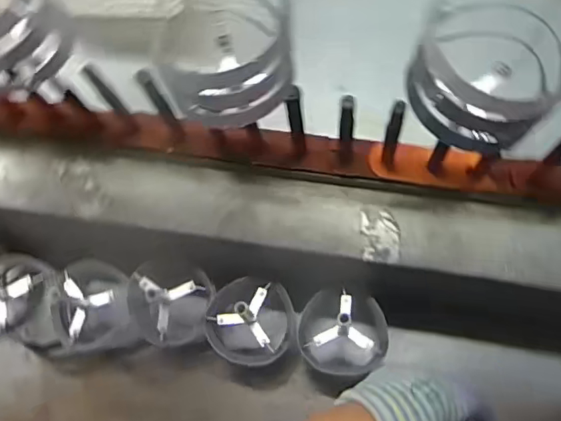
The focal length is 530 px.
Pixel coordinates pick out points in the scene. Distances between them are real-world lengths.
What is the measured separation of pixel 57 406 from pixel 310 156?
0.54m

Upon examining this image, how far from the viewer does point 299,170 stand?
0.65 meters

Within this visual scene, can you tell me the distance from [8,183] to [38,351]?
0.873 feet

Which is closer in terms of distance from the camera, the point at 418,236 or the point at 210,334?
the point at 418,236

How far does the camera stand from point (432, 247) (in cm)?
60.1

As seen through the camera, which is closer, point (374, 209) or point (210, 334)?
point (374, 209)

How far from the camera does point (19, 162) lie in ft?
2.31

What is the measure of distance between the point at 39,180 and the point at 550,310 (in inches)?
31.43

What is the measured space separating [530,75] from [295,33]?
369mm

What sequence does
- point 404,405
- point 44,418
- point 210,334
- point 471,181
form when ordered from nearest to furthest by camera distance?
point 404,405 → point 471,181 → point 210,334 → point 44,418

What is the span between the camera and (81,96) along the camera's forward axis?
0.59 metres

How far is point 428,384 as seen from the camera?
425mm

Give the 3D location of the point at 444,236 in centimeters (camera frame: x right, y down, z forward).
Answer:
(18.8, 2.9, 60.6)

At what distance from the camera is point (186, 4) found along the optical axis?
0.73m

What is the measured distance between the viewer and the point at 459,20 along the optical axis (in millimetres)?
429

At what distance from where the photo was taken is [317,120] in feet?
2.27

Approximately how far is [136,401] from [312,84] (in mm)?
476

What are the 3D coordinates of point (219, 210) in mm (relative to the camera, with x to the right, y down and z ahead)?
(-74, 0, 649)

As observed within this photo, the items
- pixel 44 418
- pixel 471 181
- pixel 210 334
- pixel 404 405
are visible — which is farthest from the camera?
pixel 44 418

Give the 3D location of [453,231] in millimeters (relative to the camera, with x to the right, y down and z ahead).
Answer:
(202, 24, 616)

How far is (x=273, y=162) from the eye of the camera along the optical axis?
63.5cm

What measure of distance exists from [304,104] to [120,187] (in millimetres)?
259

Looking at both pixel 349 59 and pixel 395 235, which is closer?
pixel 395 235
